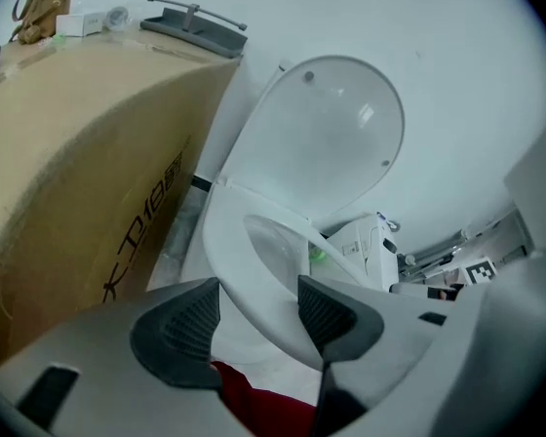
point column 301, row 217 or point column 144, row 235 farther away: point column 301, row 217
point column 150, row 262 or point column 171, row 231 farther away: point column 171, row 231
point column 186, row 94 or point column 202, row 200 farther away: point column 202, row 200
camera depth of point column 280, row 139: 27.4cm
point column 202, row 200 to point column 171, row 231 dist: 23.7cm
